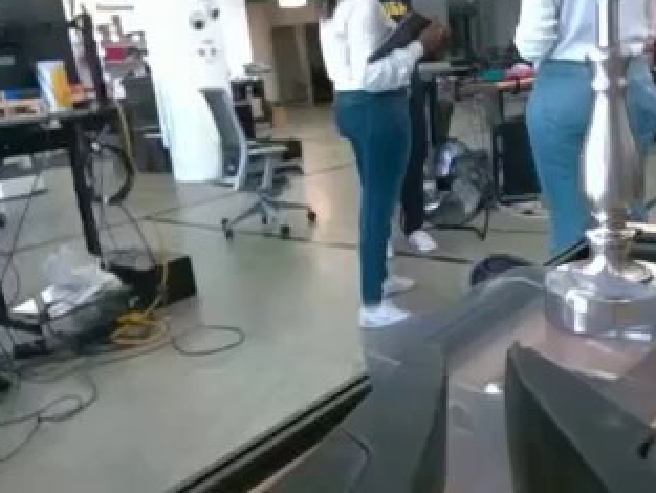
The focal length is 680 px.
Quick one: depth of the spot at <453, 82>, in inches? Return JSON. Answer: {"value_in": 137.9}
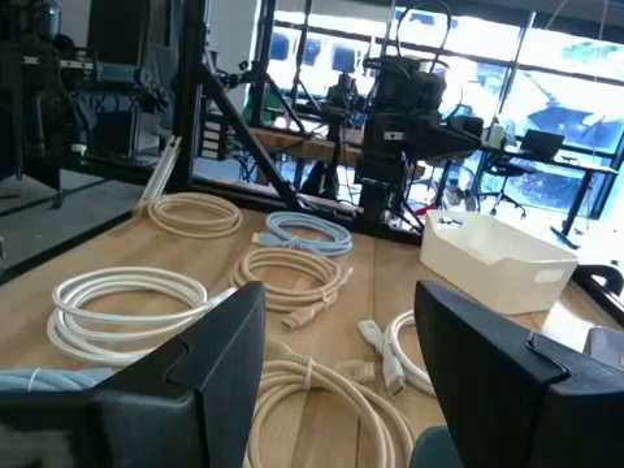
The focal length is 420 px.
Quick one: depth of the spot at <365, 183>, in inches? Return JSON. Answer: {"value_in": 30.3}
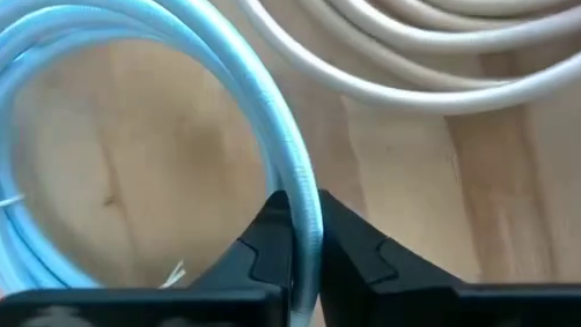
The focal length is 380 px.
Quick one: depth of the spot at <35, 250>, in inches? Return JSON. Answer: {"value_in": 5.4}
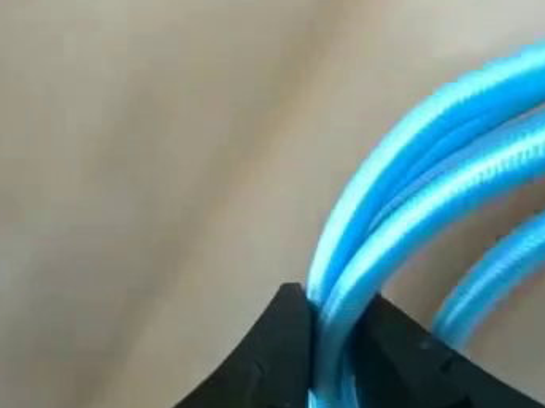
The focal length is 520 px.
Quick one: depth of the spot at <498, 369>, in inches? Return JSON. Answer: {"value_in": 4.8}
